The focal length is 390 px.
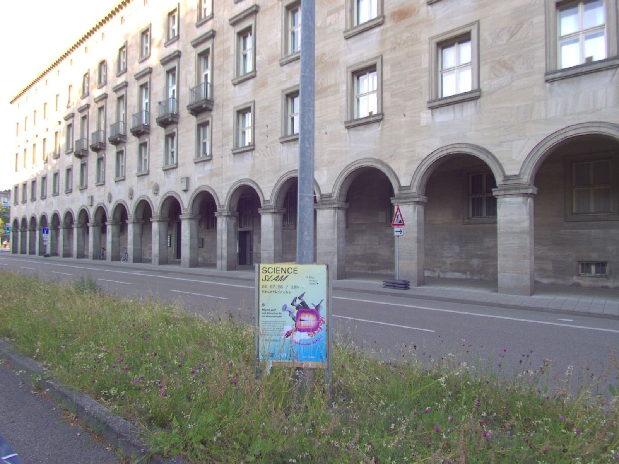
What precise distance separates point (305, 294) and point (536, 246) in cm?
758

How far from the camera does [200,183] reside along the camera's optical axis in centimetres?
2303

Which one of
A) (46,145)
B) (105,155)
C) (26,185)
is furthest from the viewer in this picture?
(26,185)

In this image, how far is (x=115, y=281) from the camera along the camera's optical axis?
1612 cm

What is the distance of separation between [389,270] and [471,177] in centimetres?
549

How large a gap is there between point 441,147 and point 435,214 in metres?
4.32

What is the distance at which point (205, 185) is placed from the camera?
74.9 ft

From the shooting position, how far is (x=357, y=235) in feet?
66.5

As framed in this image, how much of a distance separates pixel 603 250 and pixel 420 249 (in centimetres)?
610

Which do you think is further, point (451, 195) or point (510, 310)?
point (451, 195)

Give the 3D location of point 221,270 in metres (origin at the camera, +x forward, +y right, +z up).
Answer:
(21.54, -4.99, -2.14)

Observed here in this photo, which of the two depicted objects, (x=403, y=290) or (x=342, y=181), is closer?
(x=403, y=290)

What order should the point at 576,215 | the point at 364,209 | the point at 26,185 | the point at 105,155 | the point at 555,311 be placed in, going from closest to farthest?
the point at 555,311, the point at 576,215, the point at 364,209, the point at 105,155, the point at 26,185

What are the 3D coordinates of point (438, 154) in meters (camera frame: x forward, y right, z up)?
(14.21, 4.63, 2.72)

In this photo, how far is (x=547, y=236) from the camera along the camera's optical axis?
15.2 meters

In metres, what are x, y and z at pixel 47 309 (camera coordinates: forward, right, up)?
(6.98, -4.95, -1.42)

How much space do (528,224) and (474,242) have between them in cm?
434

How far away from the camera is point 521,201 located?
12.6 metres

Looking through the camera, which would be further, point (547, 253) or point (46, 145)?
point (46, 145)

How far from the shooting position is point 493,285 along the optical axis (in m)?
15.1

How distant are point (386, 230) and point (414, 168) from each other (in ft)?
16.2

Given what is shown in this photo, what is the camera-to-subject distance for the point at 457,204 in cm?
1721

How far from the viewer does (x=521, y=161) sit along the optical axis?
12648 mm
